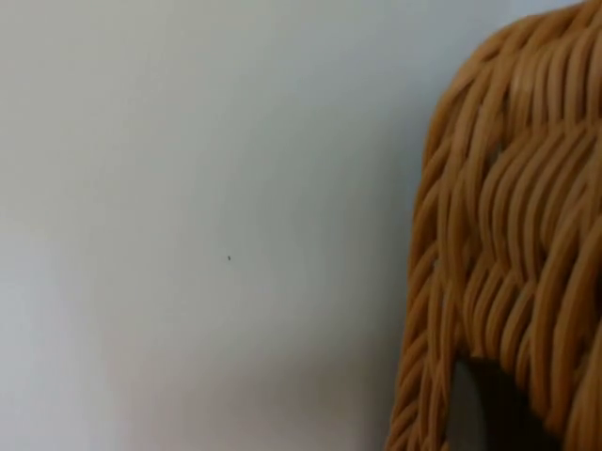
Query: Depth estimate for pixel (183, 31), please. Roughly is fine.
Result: 6 in
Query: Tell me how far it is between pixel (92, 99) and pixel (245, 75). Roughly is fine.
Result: 2 in
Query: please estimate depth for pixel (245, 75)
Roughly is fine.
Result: 7 in
